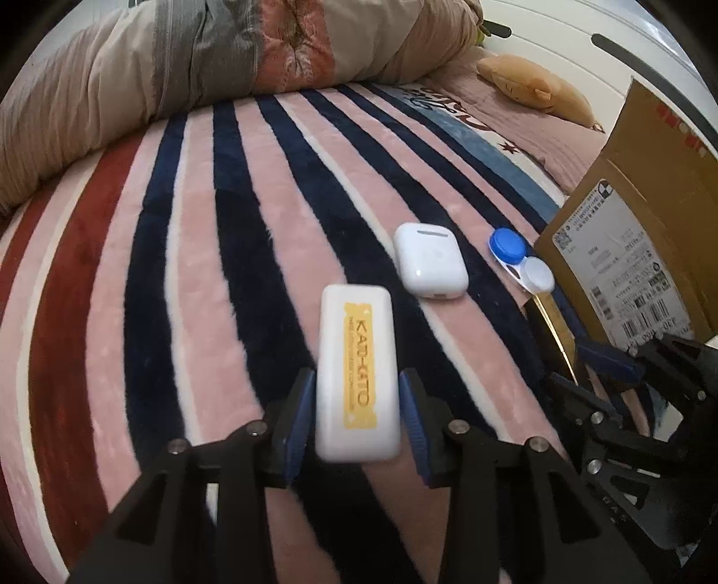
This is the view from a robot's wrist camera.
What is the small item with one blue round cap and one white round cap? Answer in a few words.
A contact lens case
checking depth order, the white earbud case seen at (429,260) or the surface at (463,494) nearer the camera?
surface at (463,494)
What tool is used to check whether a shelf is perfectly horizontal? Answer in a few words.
A spirit level
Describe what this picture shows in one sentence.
A gripper is positioned around a white case with a yellow label on a striped blanket, with a few small items and an open cardboard box nearby.
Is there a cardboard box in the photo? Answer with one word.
Yes
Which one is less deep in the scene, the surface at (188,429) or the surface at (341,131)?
surface at (188,429)
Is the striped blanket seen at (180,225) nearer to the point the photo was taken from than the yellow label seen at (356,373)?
No.
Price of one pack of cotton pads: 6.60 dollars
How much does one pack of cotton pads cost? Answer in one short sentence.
One pack of cotton pads costs 6.60 dollars.
